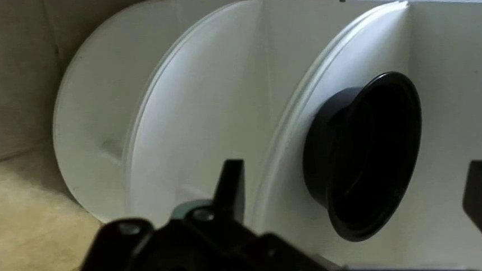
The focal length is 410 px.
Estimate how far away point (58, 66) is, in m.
0.789
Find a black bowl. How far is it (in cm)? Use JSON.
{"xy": [364, 131], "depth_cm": 49.1}
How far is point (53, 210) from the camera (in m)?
0.842
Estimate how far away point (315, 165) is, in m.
0.395
